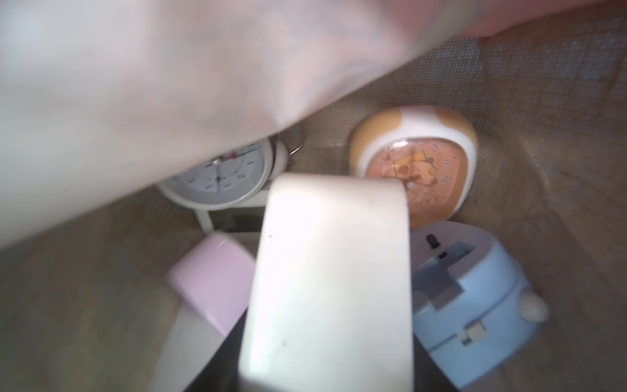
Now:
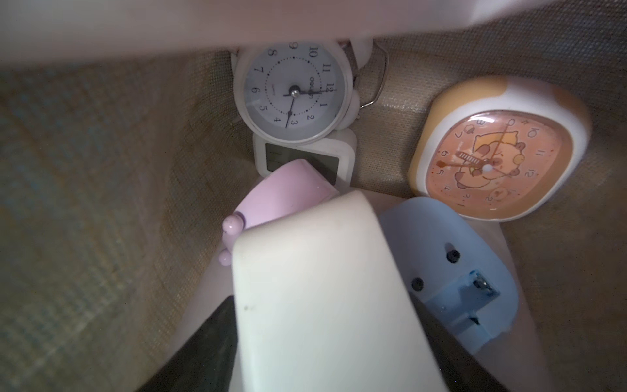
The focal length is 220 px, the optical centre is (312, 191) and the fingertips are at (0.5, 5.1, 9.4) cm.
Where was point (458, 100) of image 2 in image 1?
[370, 134]
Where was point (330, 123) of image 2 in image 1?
[262, 179]
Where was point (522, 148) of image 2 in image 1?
[432, 161]
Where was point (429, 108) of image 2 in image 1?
[350, 142]
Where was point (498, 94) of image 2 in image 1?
[397, 126]
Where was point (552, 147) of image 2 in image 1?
[453, 155]
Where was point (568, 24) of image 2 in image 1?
[432, 57]
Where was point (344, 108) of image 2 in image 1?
[268, 162]
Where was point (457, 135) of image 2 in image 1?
[378, 163]
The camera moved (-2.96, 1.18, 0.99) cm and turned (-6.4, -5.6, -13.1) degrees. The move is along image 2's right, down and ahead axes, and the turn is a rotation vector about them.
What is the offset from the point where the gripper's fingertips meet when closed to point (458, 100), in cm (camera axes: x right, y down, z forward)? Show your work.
In image 1: (370, 134)
Lens distortion: small
Corrected for the turn = (370, 134) rotated by (6.4, 5.6, 13.1) degrees = (411, 123)
Shift in x = 411 - 458 = -47 px
Pixels from centre = 411 - 312 = 99 px
Depth = (focal length * move right - pixels from centre * move ahead) / shift = (220 * (-2.96) - 99 * 0.99) / (-47) = (-651.2 - 98.01) / (-47) = -749.21 / (-47) = 15.9 cm
Right of the camera ~ 10.6 cm
Down from the camera ~ -6.2 cm
From the fingertips = (right, down, depth) - fingertips = (10.6, -6.2, 15.9) - (0.5, 5.1, 9.4) = (10.1, -11.3, 6.5) cm
Between the fingers? no
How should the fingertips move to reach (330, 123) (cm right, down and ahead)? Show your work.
In image 1: (262, 179)
Lens distortion: small
Corrected for the turn = (262, 179) rotated by (6.4, 5.6, 13.1) degrees = (290, 146)
Shift in x = 290 - 330 = -40 px
Pixels from centre = 290 - 312 = -22 px
Depth = (focal length * move right - pixels from centre * move ahead) / shift = (220 * (-2.96) - (-22) * 0.99) / (-40) = (-651.2 - (-21.78)) / (-40) = -629.42 / (-40) = 15.7 cm
Right of the camera ~ 1.3 cm
Down from the camera ~ -4.5 cm
From the fingertips = (right, down, depth) - fingertips = (1.3, -4.5, 15.7) - (0.5, 5.1, 9.4) = (0.8, -9.6, 6.3) cm
Between the fingers? no
